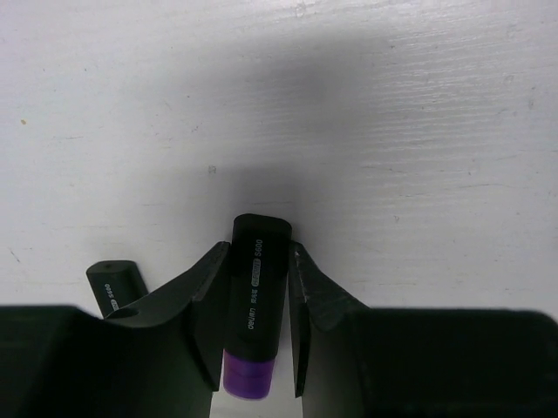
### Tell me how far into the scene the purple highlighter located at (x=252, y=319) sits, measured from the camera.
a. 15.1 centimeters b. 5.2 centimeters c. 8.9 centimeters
a

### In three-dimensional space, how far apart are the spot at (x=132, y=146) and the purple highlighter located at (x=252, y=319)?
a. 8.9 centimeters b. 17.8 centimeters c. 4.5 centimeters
a

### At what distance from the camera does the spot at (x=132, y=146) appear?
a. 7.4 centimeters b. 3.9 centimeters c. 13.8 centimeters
c

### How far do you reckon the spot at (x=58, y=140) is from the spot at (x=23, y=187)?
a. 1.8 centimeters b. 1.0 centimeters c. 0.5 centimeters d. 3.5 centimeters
d

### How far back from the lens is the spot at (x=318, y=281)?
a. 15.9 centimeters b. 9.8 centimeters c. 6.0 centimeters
b

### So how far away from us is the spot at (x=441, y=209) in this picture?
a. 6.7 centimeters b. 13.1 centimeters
b

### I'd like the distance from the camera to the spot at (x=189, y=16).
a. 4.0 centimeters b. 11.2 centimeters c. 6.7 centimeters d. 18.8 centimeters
b

